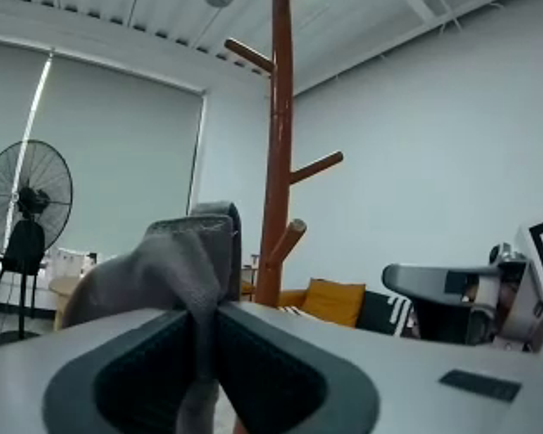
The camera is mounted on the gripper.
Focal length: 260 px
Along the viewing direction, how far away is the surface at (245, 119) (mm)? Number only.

2926

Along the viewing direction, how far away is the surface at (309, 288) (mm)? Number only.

2514

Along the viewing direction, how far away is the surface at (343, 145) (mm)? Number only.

2547

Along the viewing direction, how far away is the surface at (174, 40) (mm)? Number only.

2207

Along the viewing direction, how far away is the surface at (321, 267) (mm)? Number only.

2599

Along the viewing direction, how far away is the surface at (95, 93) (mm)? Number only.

1987

